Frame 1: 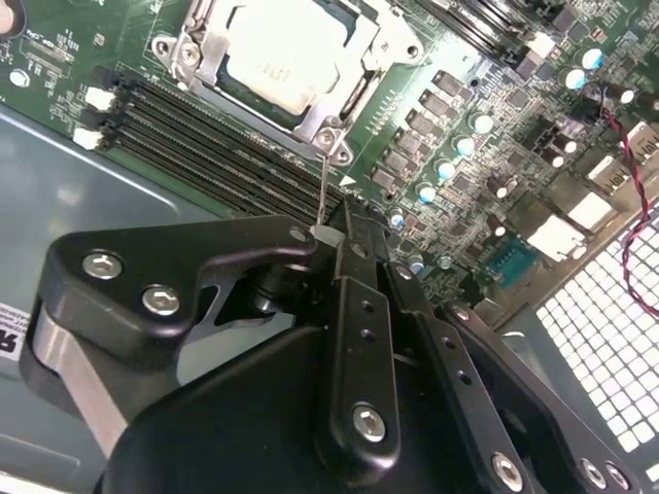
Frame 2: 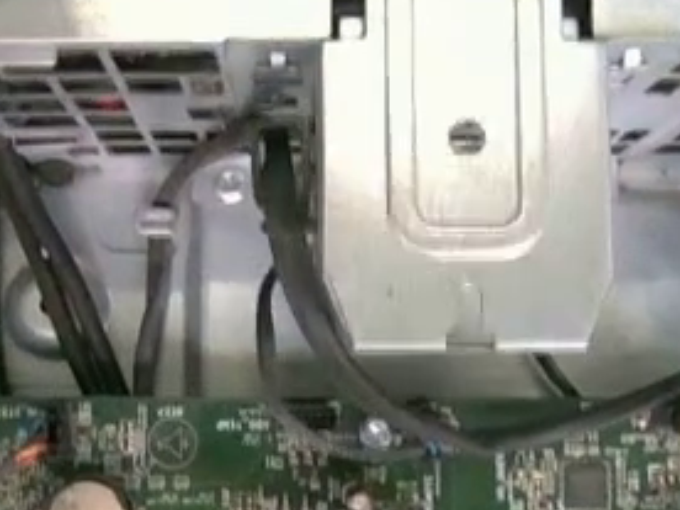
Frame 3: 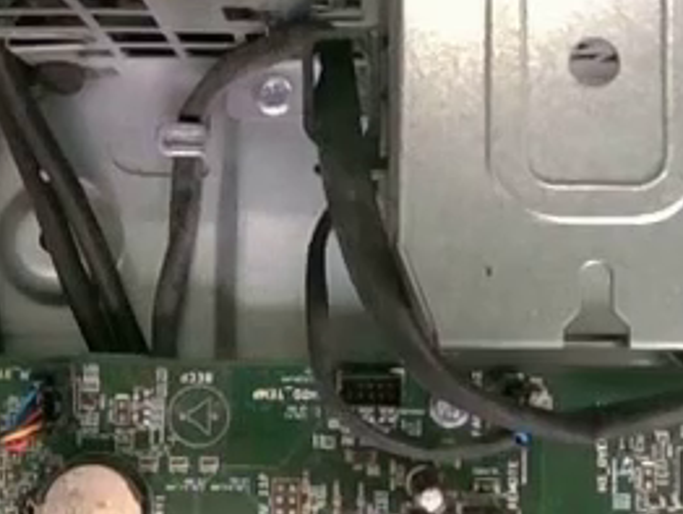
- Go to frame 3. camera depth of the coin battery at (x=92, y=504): 20 cm
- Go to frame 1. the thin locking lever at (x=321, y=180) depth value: 20 cm
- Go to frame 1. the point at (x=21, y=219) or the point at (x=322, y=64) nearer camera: The point at (x=322, y=64)
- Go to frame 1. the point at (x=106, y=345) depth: 7 cm
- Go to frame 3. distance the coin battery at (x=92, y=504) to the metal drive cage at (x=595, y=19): 13 cm
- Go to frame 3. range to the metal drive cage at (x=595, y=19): 13 cm
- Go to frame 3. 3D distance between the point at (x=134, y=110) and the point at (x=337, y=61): 9 cm
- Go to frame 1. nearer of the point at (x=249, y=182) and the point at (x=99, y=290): The point at (x=99, y=290)
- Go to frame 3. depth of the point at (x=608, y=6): 13 cm
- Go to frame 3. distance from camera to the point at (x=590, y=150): 13 cm
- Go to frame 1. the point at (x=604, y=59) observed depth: 18 cm
